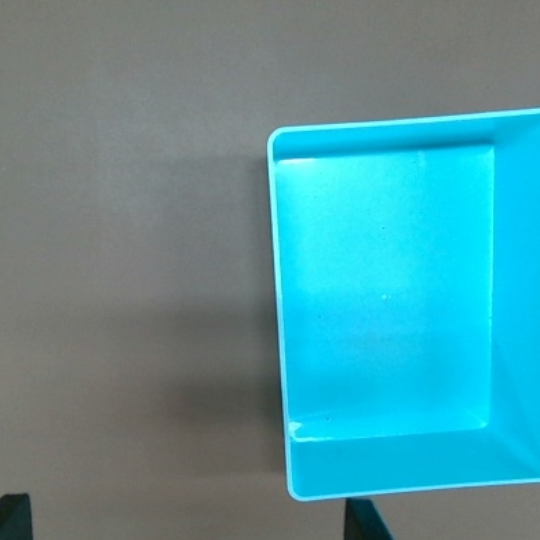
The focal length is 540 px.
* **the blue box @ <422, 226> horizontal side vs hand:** right
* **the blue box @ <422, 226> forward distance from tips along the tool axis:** 0.381 m
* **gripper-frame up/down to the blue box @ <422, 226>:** up: 0.107 m
